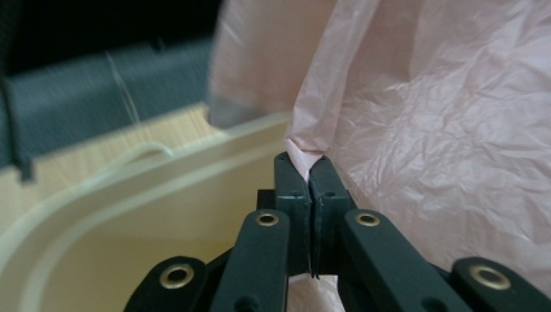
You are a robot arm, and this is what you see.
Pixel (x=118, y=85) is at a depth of one hundred forty centimetres.
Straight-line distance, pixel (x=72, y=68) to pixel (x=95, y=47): twenty-six centimetres.
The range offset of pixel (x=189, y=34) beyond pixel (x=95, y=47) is twenty-four centimetres.
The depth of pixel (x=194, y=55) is one hundred fifty-seven centimetres.
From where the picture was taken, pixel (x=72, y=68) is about one hundred forty-five centimetres away.
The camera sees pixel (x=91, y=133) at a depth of one hundred twenty-three centimetres.
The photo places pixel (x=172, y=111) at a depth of one hundred thirty-three centimetres.
